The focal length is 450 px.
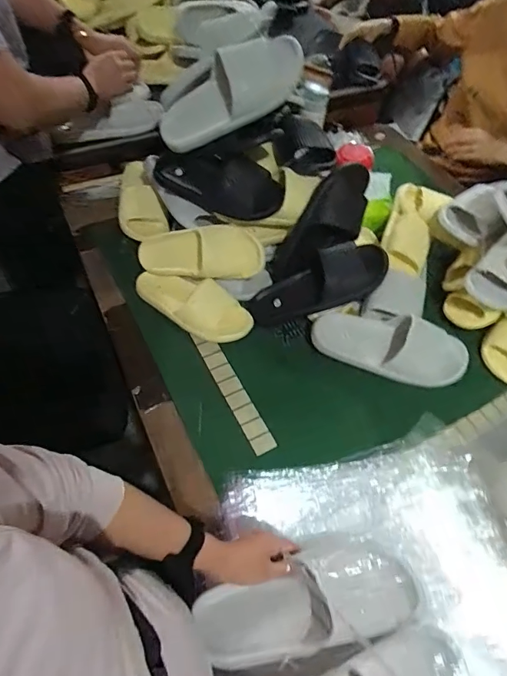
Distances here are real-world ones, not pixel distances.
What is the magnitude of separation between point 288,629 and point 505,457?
425 mm

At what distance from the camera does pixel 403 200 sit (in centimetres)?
92.6

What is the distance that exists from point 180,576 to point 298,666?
0.556 ft

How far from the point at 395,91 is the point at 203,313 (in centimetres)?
126.6

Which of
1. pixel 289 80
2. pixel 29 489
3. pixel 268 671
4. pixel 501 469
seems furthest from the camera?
pixel 289 80

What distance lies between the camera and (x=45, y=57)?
1.06 metres

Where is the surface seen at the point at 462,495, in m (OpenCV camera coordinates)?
(0.312, 0.236, 0.672)

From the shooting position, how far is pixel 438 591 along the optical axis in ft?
2.04

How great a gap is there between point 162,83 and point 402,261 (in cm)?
71.5

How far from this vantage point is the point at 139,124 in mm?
997

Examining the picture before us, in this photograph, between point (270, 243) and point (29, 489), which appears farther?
point (270, 243)

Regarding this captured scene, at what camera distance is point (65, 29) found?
0.97 meters

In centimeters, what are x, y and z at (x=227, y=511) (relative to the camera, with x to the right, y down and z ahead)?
(-3.9, 26.0, 67.4)

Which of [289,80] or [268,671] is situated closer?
[268,671]

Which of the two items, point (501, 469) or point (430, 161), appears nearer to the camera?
point (501, 469)

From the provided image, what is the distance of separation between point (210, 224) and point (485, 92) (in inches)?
33.28

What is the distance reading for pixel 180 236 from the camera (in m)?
0.86

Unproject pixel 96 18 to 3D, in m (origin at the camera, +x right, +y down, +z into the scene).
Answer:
(-0.384, -0.782, 1.098)

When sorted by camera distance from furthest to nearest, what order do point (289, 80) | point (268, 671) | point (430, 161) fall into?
point (430, 161)
point (289, 80)
point (268, 671)

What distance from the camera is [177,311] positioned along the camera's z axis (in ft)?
2.73

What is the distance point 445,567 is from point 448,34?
128.9 centimetres

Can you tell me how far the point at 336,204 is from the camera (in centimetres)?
87.1

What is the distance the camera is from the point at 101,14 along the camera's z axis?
1.08 m
